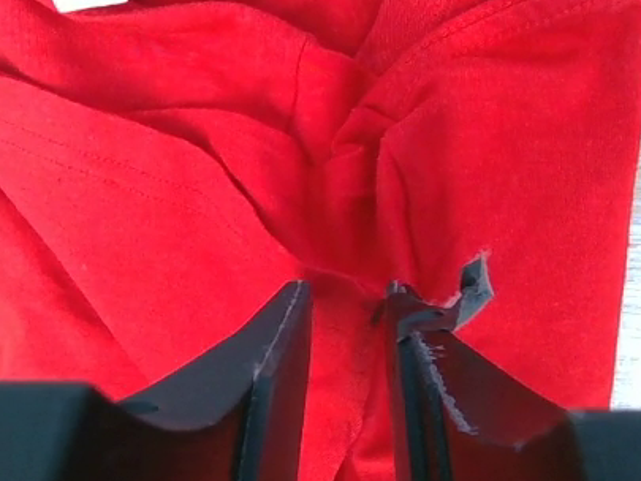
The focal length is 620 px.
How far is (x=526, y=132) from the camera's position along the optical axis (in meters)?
0.16

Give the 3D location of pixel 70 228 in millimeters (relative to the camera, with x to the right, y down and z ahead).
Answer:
(-78, -4, 198)

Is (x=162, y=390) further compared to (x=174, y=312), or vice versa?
(x=174, y=312)

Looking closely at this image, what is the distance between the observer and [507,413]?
0.07 m

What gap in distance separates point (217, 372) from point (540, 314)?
105mm

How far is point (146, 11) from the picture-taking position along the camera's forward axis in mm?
181

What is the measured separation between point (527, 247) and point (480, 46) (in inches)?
2.15

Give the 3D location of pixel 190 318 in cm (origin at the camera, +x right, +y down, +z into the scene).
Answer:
(-4.1, 2.5, 19.9)

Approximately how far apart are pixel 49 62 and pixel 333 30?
0.09 meters

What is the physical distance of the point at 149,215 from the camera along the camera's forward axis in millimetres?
194

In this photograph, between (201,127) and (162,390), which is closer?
(162,390)

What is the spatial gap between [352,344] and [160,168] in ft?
0.26

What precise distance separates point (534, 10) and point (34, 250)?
0.17 metres

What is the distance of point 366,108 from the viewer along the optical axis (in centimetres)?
16.9

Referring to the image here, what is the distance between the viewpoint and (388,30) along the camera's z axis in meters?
0.17

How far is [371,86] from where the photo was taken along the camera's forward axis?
6.78 inches

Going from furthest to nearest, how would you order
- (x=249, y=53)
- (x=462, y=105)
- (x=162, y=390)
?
1. (x=249, y=53)
2. (x=462, y=105)
3. (x=162, y=390)

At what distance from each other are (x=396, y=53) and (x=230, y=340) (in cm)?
10.1

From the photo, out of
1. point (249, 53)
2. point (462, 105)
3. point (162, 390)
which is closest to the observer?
point (162, 390)

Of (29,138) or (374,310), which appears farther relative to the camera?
(29,138)

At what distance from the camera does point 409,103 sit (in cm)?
16.5

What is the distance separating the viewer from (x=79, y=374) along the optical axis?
0.713 ft

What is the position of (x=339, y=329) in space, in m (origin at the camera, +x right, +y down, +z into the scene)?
(0.006, 0.025, 0.175)
